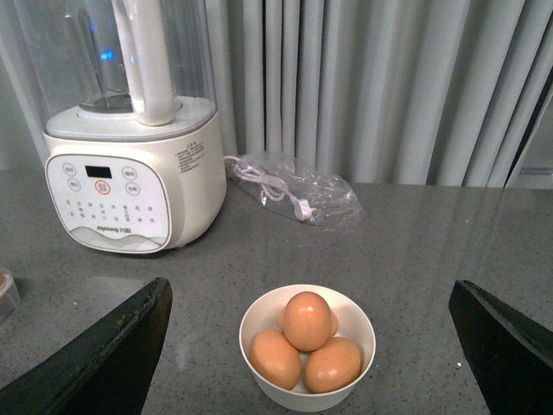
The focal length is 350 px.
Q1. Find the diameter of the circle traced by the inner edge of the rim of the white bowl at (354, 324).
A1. 11.2 cm

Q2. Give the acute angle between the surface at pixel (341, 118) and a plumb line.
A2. 3 degrees

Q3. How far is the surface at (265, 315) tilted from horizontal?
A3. 59 degrees

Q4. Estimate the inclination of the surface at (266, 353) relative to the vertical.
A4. 67 degrees

